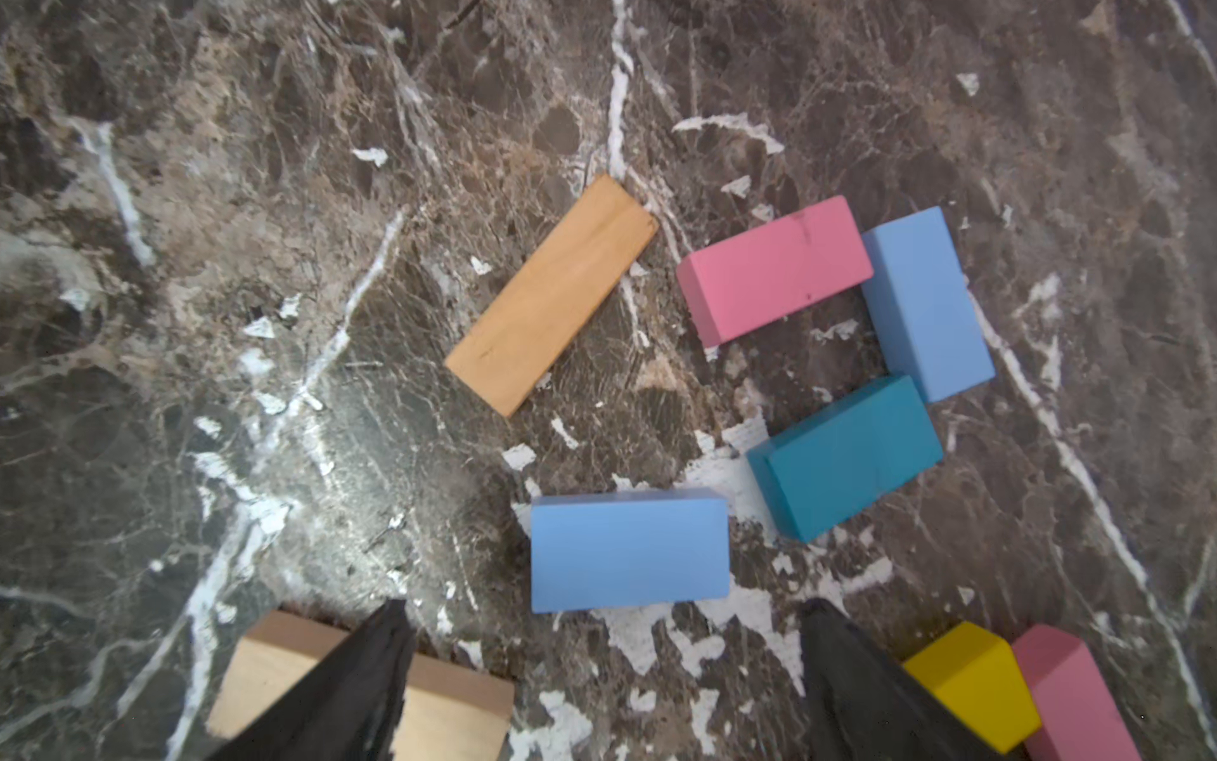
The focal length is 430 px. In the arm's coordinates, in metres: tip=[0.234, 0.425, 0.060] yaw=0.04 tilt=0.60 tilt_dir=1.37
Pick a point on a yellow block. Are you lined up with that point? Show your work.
Yellow block: at (965, 667)
Where the gripper would land if lowered straight down: (588, 579)
Offset right in the picture ≈ 0.129 m
Offset up in the picture ≈ -0.032 m
Picture right, in the arm's axes = (cos(yaw), sin(yaw)) = (cos(0.04), sin(0.04)) = (0.999, 0.040)
Picture up, in the arm's axes = (-sin(yaw), cos(yaw)) = (-0.040, 0.999)
Move = offset right × picture right + offset up × picture up = 0.129 × (0.999, 0.040) + (-0.032) × (-0.040, 0.999) = (0.130, -0.027) m
Goal = tip + move = (0.234, 0.425) + (0.130, -0.027) = (0.364, 0.398) m
Length of the move = √(0.130² + (-0.027)²) = 0.133 m
Lined up (within 0.02 m)? 0.133 ≥ 0.02, so no
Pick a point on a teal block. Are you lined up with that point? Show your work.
Teal block: at (843, 458)
Where the gripper would land if lowered straight down: (588, 579)
Offset right in the picture ≈ 0.084 m
Offset up in the picture ≈ 0.033 m
Picture right, in the arm's axes = (cos(yaw), sin(yaw)) = (cos(0.04), sin(0.04)) = (0.999, 0.040)
Picture up, in the arm's axes = (-sin(yaw), cos(yaw)) = (-0.040, 0.999)
Move = offset right × picture right + offset up × picture up = 0.084 × (0.999, 0.040) + 0.033 × (-0.040, 0.999) = (0.083, 0.036) m
Goal = tip + move = (0.234, 0.425) + (0.083, 0.036) = (0.317, 0.461) m
Length of the move = √(0.083² + 0.036²) = 0.090 m
Lined up (within 0.02 m)? 0.090 ≥ 0.02, so no
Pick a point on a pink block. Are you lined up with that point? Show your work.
Pink block: at (783, 265)
Where the gripper would land if lowered straight down: (588, 579)
Offset right in the picture ≈ 0.064 m
Offset up in the picture ≈ 0.092 m
Picture right, in the arm's axes = (cos(yaw), sin(yaw)) = (cos(0.04), sin(0.04)) = (0.999, 0.040)
Picture up, in the arm's axes = (-sin(yaw), cos(yaw)) = (-0.040, 0.999)
Move = offset right × picture right + offset up × picture up = 0.064 × (0.999, 0.040) + 0.092 × (-0.040, 0.999) = (0.060, 0.094) m
Goal = tip + move = (0.234, 0.425) + (0.060, 0.094) = (0.294, 0.519) m
Length of the move = √(0.060² + 0.094²) = 0.112 m
Lined up (within 0.02 m)? 0.112 ≥ 0.02, so no
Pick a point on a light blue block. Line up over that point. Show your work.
Light blue block: at (919, 302)
Where the gripper would land if lowered straight down: (588, 579)
Offset right in the picture ≈ 0.114 m
Offset up in the picture ≈ 0.082 m
Picture right, in the arm's axes = (cos(yaw), sin(yaw)) = (cos(0.04), sin(0.04)) = (0.999, 0.040)
Picture up, in the arm's axes = (-sin(yaw), cos(yaw)) = (-0.040, 0.999)
Move = offset right × picture right + offset up × picture up = 0.114 × (0.999, 0.040) + 0.082 × (-0.040, 0.999) = (0.111, 0.086) m
Goal = tip + move = (0.234, 0.425) + (0.111, 0.086) = (0.345, 0.511) m
Length of the move = √(0.111² + 0.086²) = 0.140 m
Lined up before the move (within 0.02 m)? 0.140 ≥ 0.02, so no
